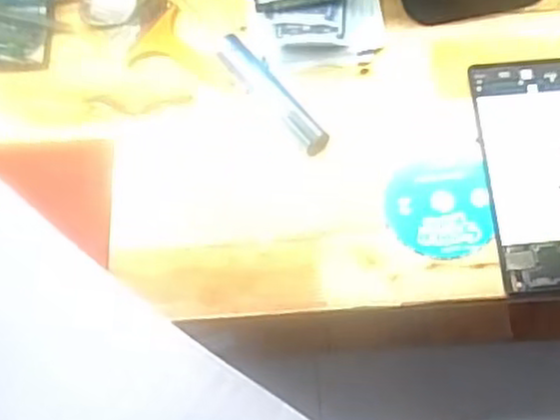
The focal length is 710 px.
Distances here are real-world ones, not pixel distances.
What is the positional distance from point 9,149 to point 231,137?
0.22m

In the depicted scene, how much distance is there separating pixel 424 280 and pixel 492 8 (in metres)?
0.29

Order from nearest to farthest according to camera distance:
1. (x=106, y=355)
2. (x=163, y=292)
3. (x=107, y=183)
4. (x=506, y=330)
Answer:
(x=106, y=355) < (x=163, y=292) < (x=107, y=183) < (x=506, y=330)

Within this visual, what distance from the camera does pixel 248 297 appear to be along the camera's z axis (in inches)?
26.34

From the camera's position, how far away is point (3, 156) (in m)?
0.71

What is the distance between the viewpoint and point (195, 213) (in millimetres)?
707

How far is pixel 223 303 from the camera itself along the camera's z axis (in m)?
0.67

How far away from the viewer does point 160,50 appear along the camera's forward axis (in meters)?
0.76

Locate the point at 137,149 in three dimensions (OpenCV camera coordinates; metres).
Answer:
(-0.144, -0.060, 0.733)

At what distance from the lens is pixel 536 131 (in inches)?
27.96

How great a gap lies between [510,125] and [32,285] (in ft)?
1.70

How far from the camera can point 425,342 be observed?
1.22 metres

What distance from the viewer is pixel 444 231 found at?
680mm

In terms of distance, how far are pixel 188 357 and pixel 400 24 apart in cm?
52.1

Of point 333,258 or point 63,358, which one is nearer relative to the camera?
point 63,358

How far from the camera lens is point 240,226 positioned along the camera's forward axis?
2.327 ft

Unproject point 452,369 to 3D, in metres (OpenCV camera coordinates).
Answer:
(0.302, 0.280, 1.221)

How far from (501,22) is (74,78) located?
0.45 meters

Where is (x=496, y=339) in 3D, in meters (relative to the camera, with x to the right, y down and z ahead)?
(0.372, 0.224, 1.201)

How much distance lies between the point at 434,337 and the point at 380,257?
0.59 meters

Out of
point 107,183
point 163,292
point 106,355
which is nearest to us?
point 106,355

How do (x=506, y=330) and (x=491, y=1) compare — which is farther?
(x=506, y=330)

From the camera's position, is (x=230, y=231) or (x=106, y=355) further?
(x=230, y=231)
